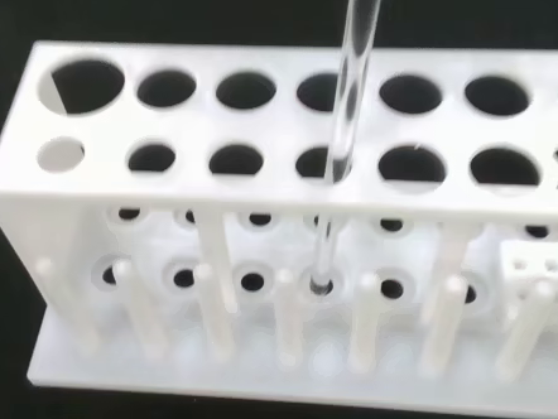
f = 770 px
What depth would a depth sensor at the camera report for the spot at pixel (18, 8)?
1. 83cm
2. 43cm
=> 2.
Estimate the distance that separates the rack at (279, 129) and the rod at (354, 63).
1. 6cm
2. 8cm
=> 1.
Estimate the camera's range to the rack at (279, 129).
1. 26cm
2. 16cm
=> 1.
